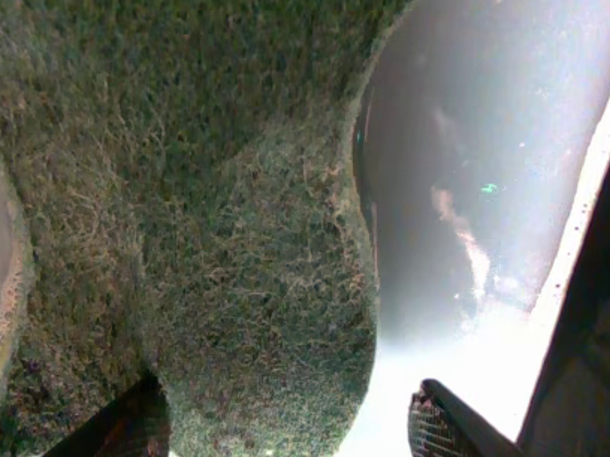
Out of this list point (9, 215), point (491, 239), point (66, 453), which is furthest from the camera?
point (491, 239)

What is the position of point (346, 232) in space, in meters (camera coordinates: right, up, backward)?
(0.007, -0.001, -0.083)

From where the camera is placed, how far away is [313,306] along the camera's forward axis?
0.086 metres

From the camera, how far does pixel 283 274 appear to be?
0.083 metres

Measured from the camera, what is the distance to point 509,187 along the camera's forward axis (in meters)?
0.103

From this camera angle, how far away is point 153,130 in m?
0.073

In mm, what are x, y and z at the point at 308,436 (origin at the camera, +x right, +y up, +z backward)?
(1, -40, -93)

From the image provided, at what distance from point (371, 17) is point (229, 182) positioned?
1.29 inches

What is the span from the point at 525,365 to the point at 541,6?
0.078m

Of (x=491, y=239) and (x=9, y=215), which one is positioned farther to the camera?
(x=491, y=239)

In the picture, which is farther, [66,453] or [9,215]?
[9,215]

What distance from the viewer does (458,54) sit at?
9.2 cm

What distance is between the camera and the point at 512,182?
10.2 cm

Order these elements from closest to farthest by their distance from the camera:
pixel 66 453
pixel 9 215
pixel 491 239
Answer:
pixel 66 453 < pixel 9 215 < pixel 491 239

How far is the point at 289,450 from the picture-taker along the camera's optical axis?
9.3 centimetres

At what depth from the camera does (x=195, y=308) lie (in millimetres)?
84

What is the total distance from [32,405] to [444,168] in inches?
3.58

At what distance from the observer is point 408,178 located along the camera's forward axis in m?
0.098

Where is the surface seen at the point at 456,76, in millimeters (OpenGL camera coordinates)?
(29, 29, -93)

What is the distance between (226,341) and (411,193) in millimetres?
47

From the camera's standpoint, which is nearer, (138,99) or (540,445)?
(138,99)
